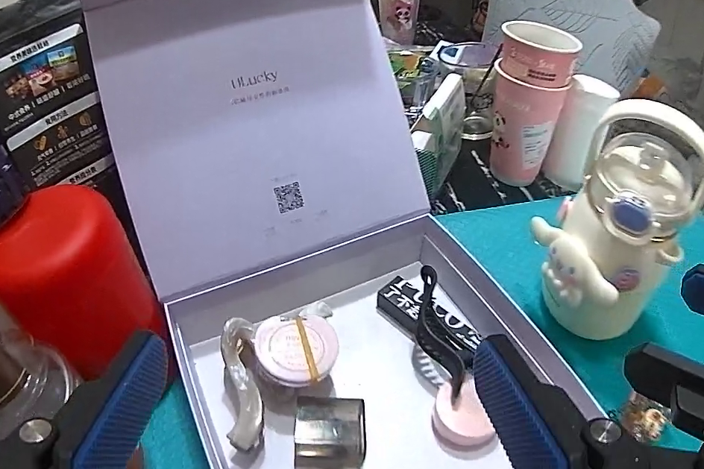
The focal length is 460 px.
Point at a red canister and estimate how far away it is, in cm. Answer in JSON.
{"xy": [57, 275], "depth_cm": 21.4}
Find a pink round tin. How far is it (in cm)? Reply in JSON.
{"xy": [296, 346], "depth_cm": 28.4}
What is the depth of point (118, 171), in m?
0.293
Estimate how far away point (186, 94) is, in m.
0.305
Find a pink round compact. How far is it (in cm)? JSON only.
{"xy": [460, 417], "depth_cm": 26.3}
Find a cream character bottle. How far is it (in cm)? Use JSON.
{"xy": [609, 260], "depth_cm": 26.1}
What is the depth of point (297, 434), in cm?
25.1
